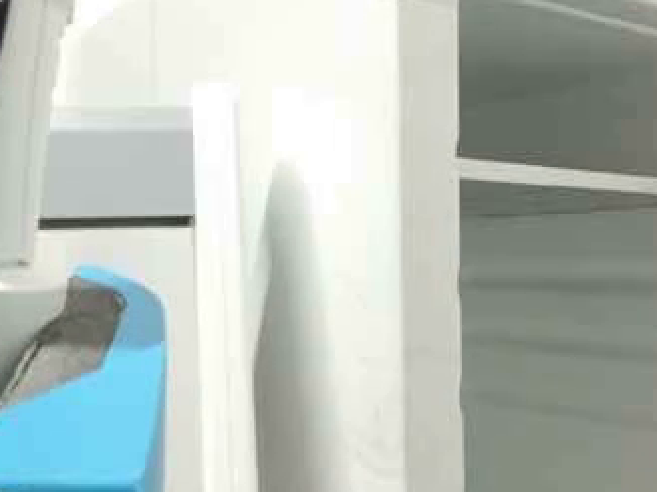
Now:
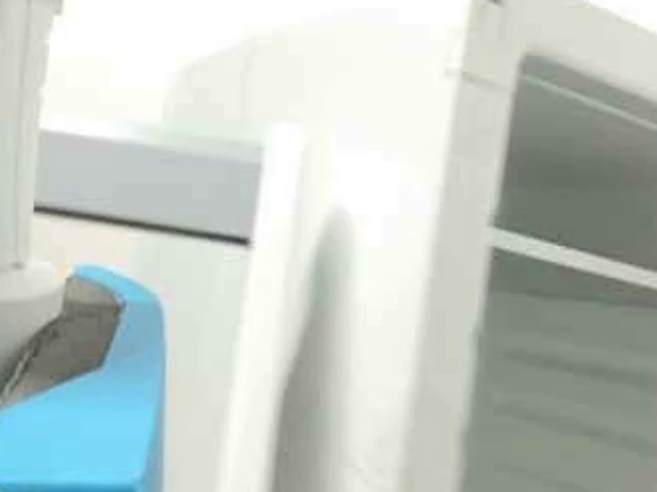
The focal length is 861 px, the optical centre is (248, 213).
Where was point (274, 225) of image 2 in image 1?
[214, 193]
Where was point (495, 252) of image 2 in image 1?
[462, 184]
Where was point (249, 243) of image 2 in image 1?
[191, 219]
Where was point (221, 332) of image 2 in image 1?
[176, 319]
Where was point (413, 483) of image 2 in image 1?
[419, 454]
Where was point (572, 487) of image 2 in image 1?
[561, 406]
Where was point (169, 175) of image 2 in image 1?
[87, 159]
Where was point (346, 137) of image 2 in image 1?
[278, 84]
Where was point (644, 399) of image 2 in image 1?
[622, 306]
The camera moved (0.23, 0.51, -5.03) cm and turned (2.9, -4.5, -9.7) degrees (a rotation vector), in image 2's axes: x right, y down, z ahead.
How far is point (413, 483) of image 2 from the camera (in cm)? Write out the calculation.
In image 1: (419, 454)
Lens distortion: small
With the camera's turn undone = (419, 454) rotated by (-2.9, 4.5, 9.7) degrees = (445, 538)
Parallax in y = 538 - 483 = 55 px
Pixels from centre = 538 - 213 = 325 px
Depth = (focal length · move down - pixels from centre · move ahead) / parallax = (861 · 0.51 - 325 · (-5.03)) / 55 = (439.11 - (-1634.75)) / 55 = 2073.86 / 55 = 37.7 cm
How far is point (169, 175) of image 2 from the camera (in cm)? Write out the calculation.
In image 1: (87, 159)
Lens distortion: small
With the camera's turn undone = (87, 159) rotated by (-2.9, 4.5, 9.7) degrees = (164, 183)
Parallax in y = 183 - 175 = 8 px, too small to triangulate
Depth ≈ 41.4 cm
